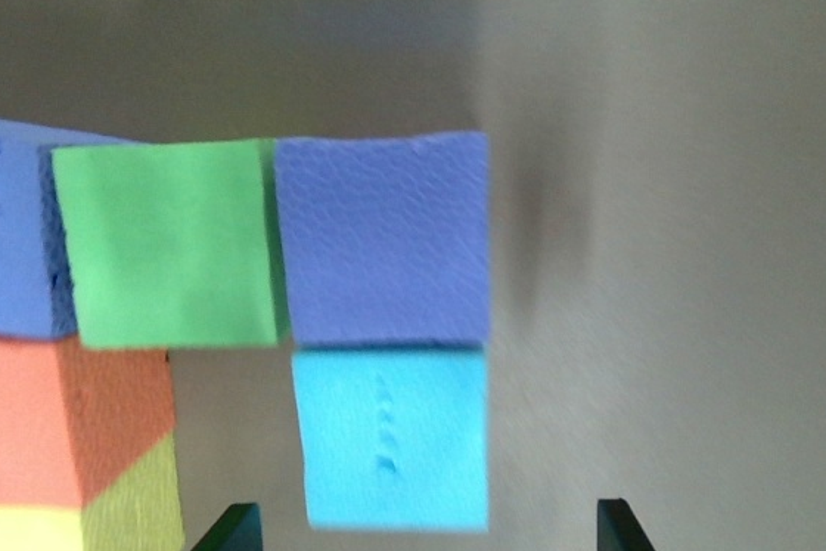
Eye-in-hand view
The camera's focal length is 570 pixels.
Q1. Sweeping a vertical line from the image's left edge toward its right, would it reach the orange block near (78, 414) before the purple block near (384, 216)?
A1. yes

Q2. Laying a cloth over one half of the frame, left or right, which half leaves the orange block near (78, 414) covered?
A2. left

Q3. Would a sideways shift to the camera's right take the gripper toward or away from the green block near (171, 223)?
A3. away from

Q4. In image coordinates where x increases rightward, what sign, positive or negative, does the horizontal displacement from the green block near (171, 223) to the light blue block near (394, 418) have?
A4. positive

